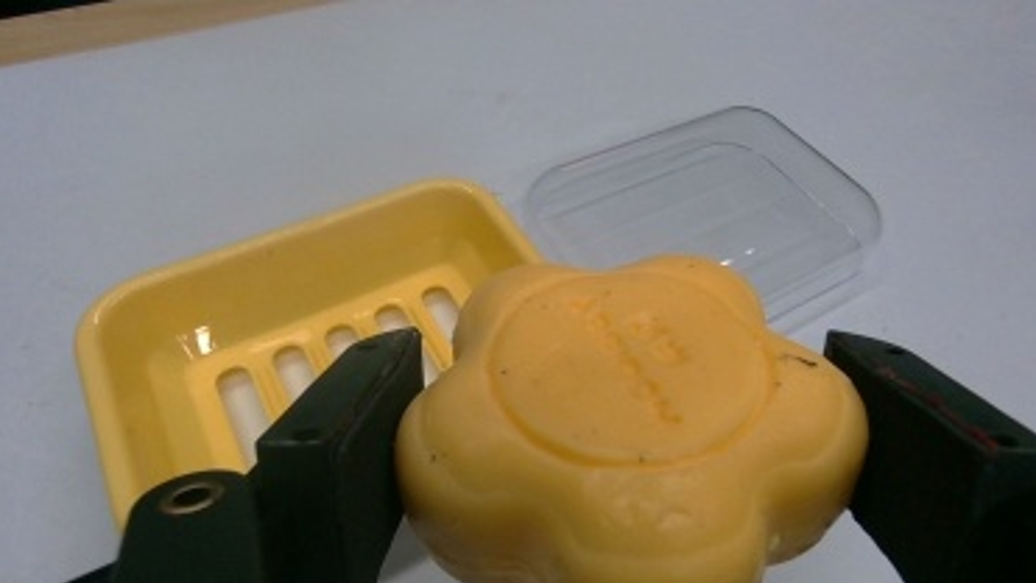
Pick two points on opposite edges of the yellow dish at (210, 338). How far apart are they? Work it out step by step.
Actual size ≈ 12.7 cm
Edge pixels: (94, 417), (516, 225)
Size in pixels = √((516 - 94)² + (417 - 225)²) = 464 px
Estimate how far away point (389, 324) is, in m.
0.211
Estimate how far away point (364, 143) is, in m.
0.273
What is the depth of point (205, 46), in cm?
30.7
